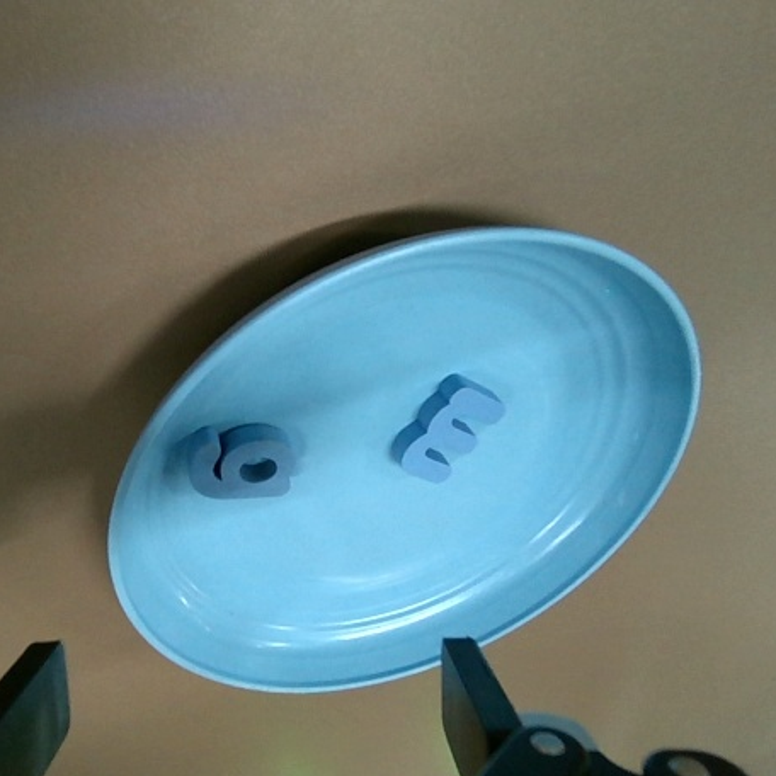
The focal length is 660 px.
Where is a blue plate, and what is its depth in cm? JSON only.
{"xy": [569, 339], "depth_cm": 20.9}
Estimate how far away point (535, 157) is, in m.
0.17
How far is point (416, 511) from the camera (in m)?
0.24
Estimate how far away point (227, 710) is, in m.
0.30
